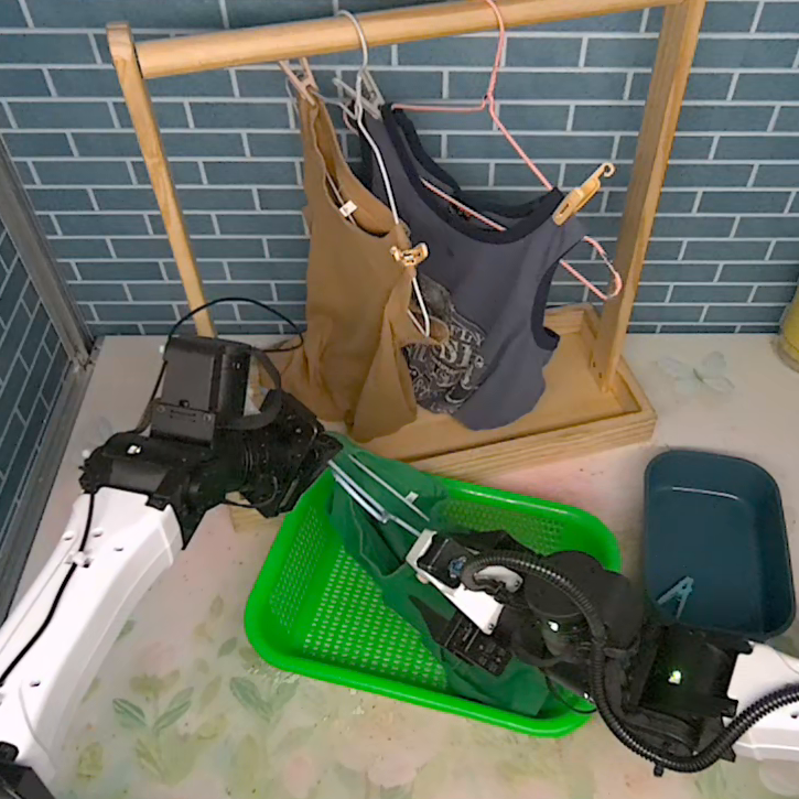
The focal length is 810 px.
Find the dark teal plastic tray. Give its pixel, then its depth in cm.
(716, 535), 100.7 cm
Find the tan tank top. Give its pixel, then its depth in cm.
(353, 347), 99.0 cm
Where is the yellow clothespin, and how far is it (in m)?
(579, 198), 0.764 m
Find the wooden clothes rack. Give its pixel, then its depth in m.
(614, 407), 1.156 m
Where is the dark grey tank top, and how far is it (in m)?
(482, 348), 1.002 m
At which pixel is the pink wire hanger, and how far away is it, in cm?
(442, 192), 91.6 cm
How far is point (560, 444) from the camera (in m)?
1.065
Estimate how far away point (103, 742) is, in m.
0.860
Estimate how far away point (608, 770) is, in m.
0.843
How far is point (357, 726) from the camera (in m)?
0.867
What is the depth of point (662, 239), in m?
1.123
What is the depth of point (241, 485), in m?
0.670
